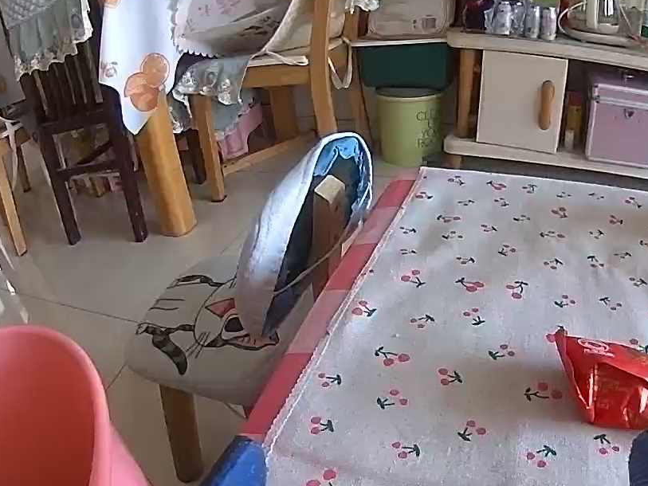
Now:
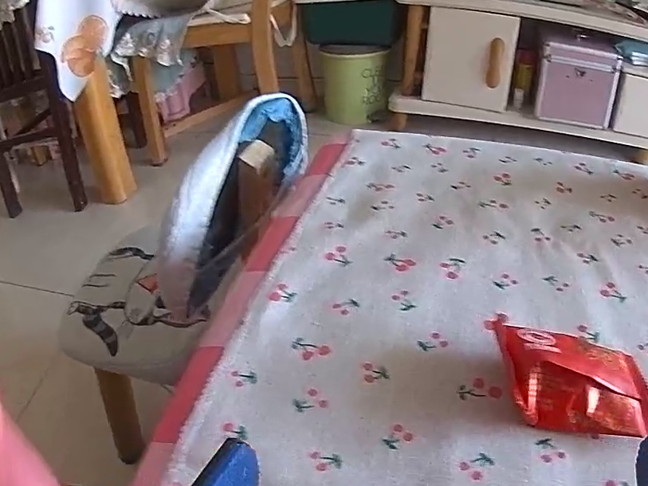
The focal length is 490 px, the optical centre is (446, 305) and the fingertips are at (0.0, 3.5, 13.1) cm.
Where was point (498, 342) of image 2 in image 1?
[560, 352]
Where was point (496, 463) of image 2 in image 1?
[559, 454]
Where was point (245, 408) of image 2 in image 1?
[333, 405]
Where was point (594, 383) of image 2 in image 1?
[645, 384]
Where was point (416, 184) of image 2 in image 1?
[481, 216]
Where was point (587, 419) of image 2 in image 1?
[639, 417]
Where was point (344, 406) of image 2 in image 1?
[423, 404]
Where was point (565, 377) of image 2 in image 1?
[620, 379]
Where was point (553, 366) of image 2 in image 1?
[609, 367]
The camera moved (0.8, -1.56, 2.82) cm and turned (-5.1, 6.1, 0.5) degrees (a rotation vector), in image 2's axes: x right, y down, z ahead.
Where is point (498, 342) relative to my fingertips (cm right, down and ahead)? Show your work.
In image 1: (560, 352)
Lens distortion: small
Without the rotation = (560, 352) rotated by (5.1, -6.1, -0.5) degrees = (506, 307)
Shift in y = 307 − 342 = -35 px
Pixels from centre = 307 − 305 = 2 px
Depth = (focal length × move down − pixels from centre × move ahead) ÷ shift = (490 × (-1.56) − 2 × 2.82) ÷ (-35) = (-764.4 − 5.64) ÷ (-35) = -770.04 ÷ (-35) = 22.0 cm
Right of the camera = (x − centre x) × depth ÷ focal length = (498 − 446) × 22.0 ÷ 490 = 2.3 cm
Down from the camera = (y − centre y) × depth ÷ focal length = (342 − 305) × 22.0 ÷ 490 = 1.7 cm
Offset = (right, down, depth) − fingertips = (2.3, 1.7, 22.0) − (0.0, 3.5, 13.1) = (2.3, -1.8, 8.9) cm
Between the fingers? no
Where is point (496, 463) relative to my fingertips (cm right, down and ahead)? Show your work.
In image 1: (559, 454)
Lens distortion: small
Without the rotation = (559, 454) rotated by (5.1, -6.1, -0.5) degrees = (504, 404)
Shift in y = 404 − 463 = -59 px
Pixels from centre = 404 − 305 = 99 px
Depth = (focal length × move down − pixels from centre × move ahead) ÷ shift = (490 × (-1.56) − 99 × 2.82) ÷ (-59) = (-764.4 − 279.18) ÷ (-59) = -1043.58 ÷ (-59) = 17.7 cm
Right of the camera ≈ 1.9 cm
Down from the camera ≈ 5.9 cm
Offset = (right, down, depth) − fingertips = (1.9, 5.9, 17.7) − (0.0, 3.5, 13.1) = (1.9, 2.4, 4.6) cm
Between the fingers? no
